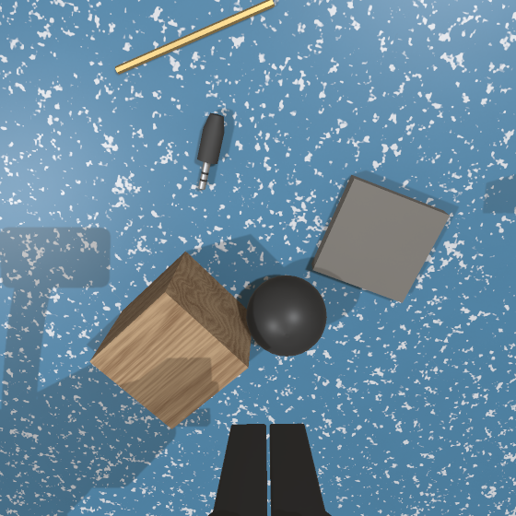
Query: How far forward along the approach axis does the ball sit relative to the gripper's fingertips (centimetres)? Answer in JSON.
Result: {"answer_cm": 10.1}
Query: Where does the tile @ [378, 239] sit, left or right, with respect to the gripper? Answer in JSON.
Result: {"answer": "right"}
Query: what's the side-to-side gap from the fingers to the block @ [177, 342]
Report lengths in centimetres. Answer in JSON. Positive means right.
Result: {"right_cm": -3.9}
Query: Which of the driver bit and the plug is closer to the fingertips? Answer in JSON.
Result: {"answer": "plug"}
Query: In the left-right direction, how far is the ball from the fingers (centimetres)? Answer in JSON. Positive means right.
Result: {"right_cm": 0.9}
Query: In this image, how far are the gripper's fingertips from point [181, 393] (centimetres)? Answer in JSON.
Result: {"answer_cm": 11.0}
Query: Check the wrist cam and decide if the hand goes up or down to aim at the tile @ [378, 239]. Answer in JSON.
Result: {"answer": "up"}
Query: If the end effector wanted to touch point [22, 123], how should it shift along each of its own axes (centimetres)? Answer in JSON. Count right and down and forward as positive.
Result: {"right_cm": -11.6, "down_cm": -6.8, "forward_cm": 14.0}
